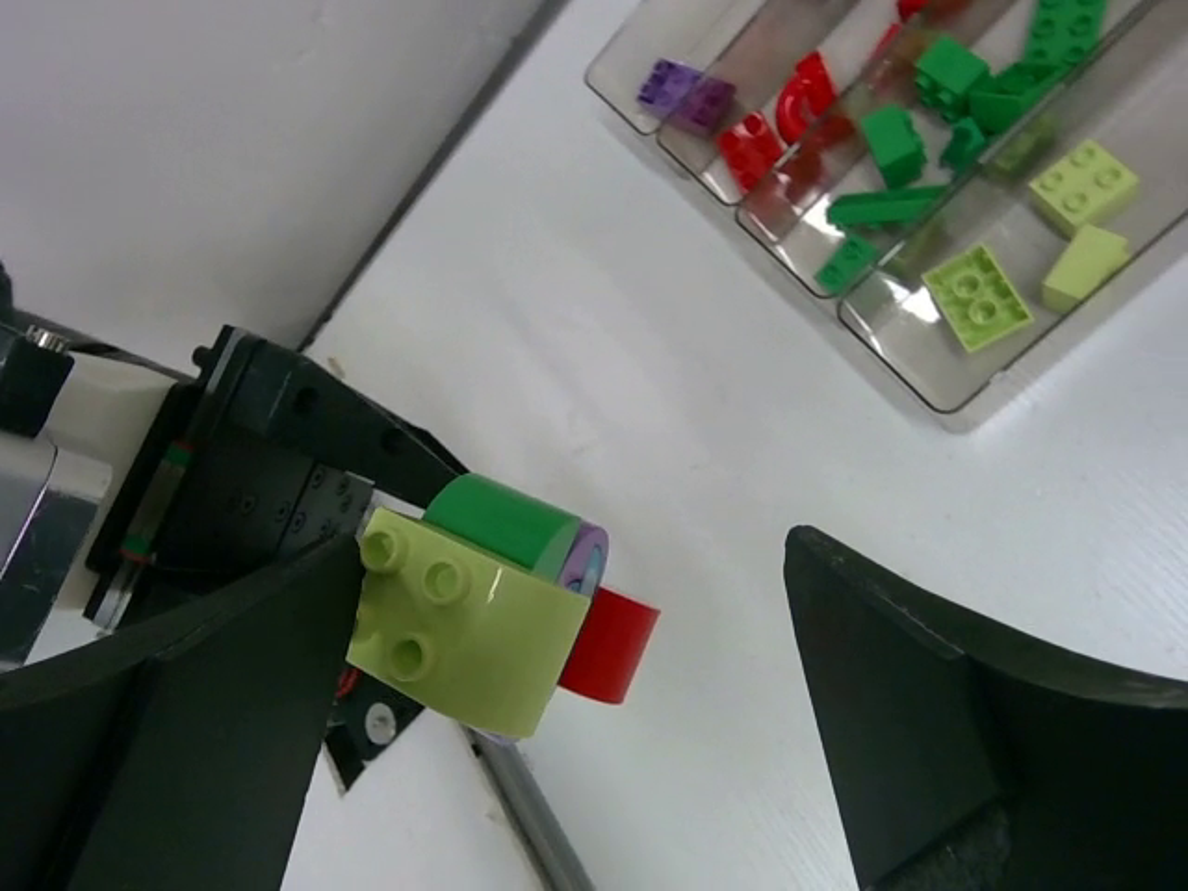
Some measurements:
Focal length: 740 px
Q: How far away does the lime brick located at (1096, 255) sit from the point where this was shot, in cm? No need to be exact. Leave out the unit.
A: 32
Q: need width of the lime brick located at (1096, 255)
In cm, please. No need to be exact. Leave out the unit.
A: 2
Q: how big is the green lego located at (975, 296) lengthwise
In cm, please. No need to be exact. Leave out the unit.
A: 5
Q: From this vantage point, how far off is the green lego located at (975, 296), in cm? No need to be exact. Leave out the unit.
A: 36
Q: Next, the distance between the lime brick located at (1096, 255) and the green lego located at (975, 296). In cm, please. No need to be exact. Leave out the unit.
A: 5
